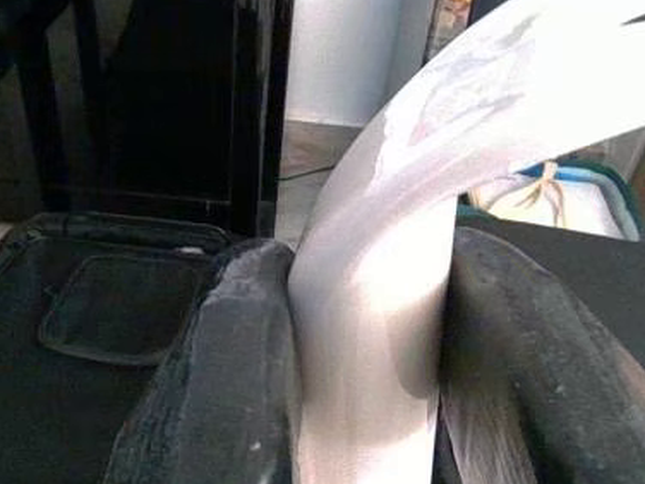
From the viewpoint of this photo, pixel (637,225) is 98.3 centimeters away.
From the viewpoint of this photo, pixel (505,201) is 101.3 centimeters away.
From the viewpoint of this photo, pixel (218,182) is 101.1 centimeters away.
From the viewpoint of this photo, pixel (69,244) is 85.3 centimeters away.
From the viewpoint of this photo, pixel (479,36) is 7.5 centimeters away.
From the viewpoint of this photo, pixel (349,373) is 8.5 centimeters away.
